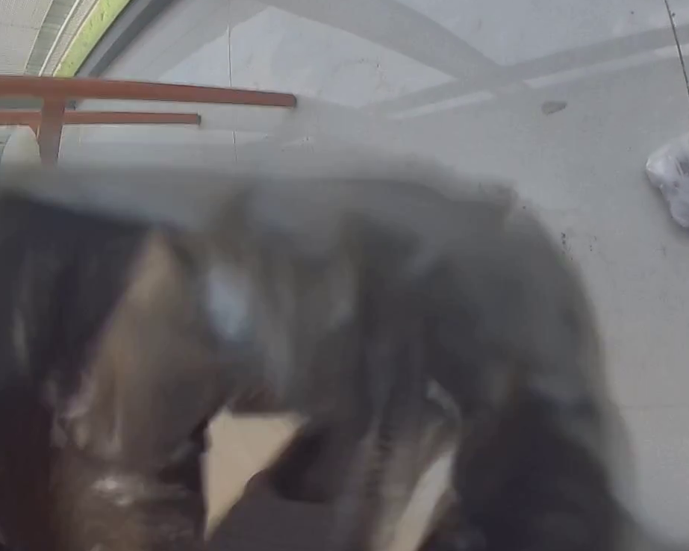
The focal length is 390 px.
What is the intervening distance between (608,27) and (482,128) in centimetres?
20.2

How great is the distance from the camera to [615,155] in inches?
13.67

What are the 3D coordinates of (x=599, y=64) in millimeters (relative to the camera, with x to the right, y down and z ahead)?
(284, -226, 326)

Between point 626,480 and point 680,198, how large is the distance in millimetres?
404

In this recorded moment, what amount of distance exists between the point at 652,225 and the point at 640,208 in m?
0.024

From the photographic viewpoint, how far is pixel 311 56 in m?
0.602

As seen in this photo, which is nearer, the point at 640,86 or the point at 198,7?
the point at 640,86

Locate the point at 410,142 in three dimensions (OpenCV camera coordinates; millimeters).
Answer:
(90, -185, 520)

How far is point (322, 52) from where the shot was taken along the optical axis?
58.5 cm

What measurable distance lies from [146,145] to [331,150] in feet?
2.578

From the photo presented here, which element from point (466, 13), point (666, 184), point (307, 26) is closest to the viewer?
point (666, 184)

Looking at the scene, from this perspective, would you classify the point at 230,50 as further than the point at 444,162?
Yes

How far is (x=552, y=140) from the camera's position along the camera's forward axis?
1.282 ft

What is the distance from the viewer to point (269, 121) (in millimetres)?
706

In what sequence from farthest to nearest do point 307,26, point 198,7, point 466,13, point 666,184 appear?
1. point 198,7
2. point 307,26
3. point 466,13
4. point 666,184

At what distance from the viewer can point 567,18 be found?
0.330 meters

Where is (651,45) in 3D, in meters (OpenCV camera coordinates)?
(0.330, -0.234, 0.280)

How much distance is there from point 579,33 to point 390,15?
0.937 feet

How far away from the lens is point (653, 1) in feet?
0.853

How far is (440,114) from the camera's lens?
476mm

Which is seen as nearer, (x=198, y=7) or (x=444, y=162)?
(x=444, y=162)

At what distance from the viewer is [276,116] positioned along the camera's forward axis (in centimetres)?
69.0

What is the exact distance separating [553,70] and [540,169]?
0.402ft
